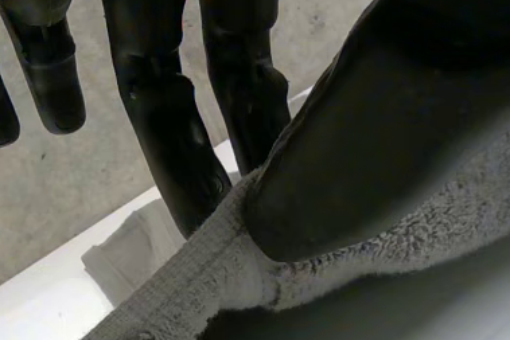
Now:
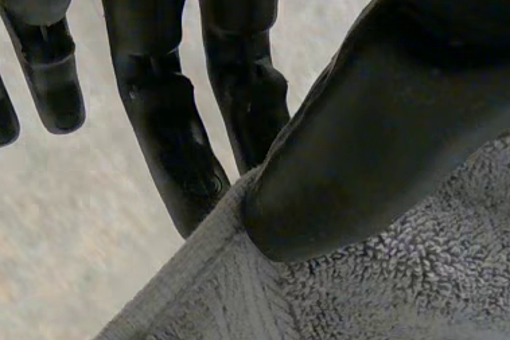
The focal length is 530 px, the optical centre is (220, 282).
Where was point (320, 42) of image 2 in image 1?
out of view
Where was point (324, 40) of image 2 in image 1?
out of view
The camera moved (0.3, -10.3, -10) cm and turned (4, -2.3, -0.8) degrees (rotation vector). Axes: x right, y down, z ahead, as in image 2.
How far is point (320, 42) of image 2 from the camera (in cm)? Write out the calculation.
Same point in image 1: out of view, so can't triangulate
Estimated depth ≈ 82.1 cm
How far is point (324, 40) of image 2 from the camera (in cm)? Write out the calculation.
Same point in image 1: out of view, so can't triangulate
Estimated depth ≈ 82.4 cm
